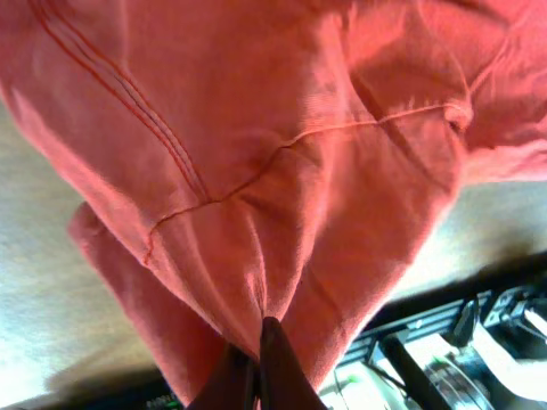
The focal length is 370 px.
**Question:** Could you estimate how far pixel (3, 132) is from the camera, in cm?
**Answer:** 18.1 centimeters

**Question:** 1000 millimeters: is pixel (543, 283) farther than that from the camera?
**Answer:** nope

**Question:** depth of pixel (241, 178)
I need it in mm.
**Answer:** 216 millimeters

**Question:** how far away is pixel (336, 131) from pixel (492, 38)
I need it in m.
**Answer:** 0.143 meters

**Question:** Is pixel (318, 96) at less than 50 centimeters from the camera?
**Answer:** yep

